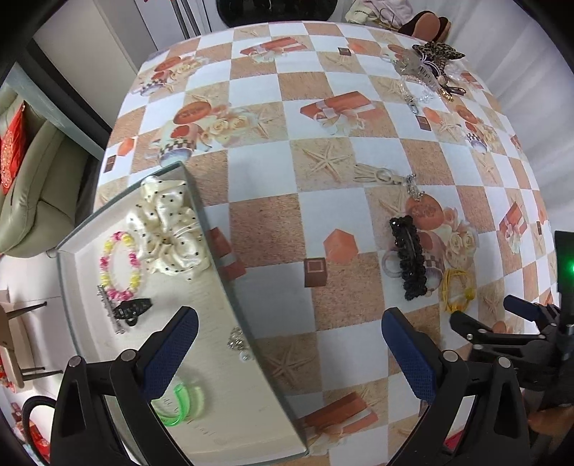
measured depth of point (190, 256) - 6.7 inches.
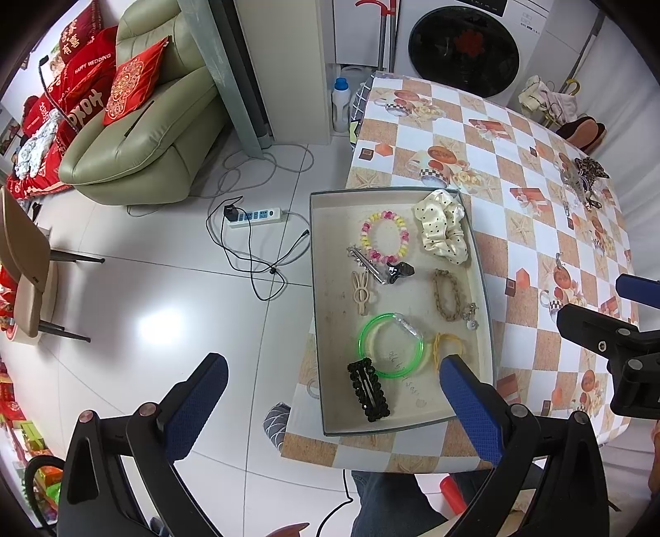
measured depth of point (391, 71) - 33.3 inches.
